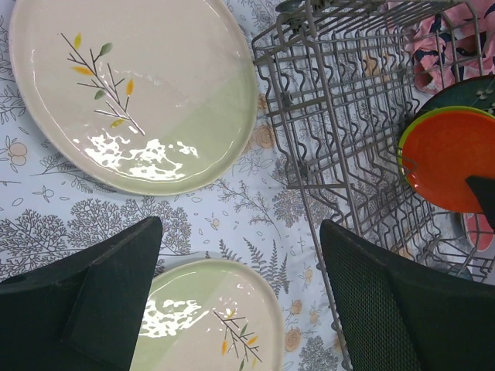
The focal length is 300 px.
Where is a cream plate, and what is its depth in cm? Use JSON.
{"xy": [141, 90], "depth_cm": 26.4}
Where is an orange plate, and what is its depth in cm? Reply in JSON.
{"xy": [451, 147], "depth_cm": 43.8}
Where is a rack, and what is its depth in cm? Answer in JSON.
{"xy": [334, 59], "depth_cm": 41.5}
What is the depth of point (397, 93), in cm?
51.5
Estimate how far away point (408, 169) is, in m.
0.482
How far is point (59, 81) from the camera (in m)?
0.227
